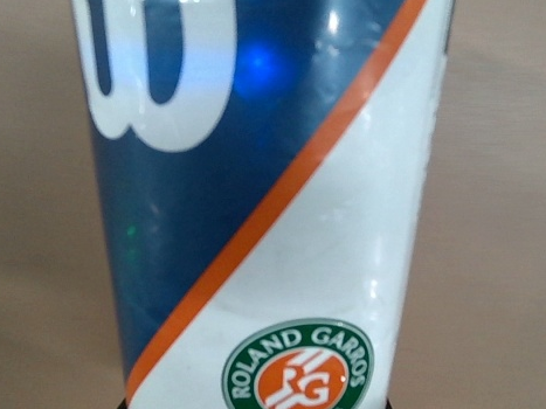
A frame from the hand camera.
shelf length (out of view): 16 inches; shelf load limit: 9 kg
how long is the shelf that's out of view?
the shelf is 16 inches long.
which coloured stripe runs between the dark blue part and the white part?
an orange stripe
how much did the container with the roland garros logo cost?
can't tell from the photo
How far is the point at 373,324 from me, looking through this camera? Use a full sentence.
The camera's distance to the point at 373,324 comes out to 3.8 inches.
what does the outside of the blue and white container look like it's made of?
it looks like smooth, shiny plastic.
